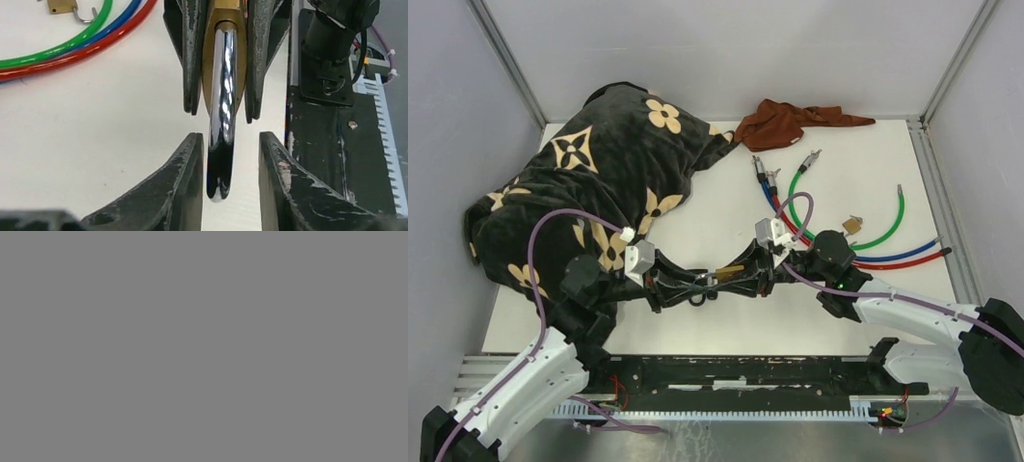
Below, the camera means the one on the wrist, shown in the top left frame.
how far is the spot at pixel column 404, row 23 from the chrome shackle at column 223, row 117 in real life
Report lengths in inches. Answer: 24.7 in
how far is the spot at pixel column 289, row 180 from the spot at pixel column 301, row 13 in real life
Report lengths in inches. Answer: 21.5 in
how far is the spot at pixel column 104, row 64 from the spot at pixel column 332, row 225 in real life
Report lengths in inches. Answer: 18.2 in
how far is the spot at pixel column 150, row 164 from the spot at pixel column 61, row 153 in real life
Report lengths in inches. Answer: 3.5 in
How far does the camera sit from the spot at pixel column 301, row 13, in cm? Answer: 59.7 cm
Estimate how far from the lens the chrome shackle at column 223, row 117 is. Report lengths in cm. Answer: 11.8 cm
